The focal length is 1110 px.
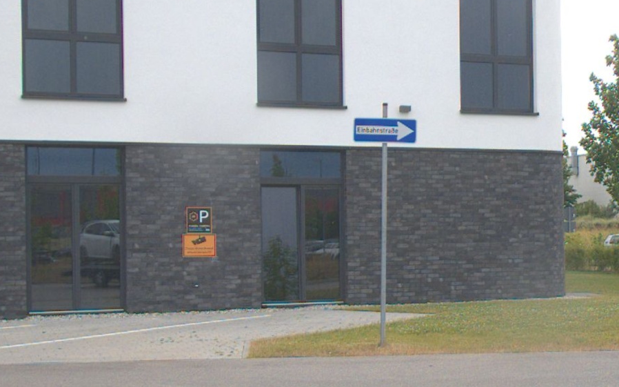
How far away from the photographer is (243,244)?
813 inches

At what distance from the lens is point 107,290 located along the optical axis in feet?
66.3

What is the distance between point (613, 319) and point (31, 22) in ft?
36.2

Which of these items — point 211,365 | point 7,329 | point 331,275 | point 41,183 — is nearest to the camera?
point 211,365

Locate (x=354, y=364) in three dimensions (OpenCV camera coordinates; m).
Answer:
(0.50, 1.82, 12.44)

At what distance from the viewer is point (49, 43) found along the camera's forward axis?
20.2 metres

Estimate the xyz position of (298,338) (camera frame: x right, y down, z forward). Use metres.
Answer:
(-0.14, 1.91, 15.44)

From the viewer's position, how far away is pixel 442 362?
1234 centimetres

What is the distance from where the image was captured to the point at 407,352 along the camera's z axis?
1341 cm

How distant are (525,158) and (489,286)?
2.59 m

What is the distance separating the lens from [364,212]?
2133cm

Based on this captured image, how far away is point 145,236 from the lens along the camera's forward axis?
20.1 meters

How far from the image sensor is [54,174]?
19.9 m

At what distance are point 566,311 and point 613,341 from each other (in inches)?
162

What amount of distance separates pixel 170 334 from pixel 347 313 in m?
4.17

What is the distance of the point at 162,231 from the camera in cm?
2025

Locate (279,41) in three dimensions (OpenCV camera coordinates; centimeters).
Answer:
(-56, -275, 2148)

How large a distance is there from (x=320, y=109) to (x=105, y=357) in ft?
28.8

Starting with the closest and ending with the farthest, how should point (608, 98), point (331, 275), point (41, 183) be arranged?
point (41, 183) < point (331, 275) < point (608, 98)

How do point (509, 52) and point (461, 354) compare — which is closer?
point (461, 354)

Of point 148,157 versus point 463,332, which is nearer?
point 463,332

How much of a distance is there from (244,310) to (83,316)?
2841 mm

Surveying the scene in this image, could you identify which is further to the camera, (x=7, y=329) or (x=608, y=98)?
(x=608, y=98)
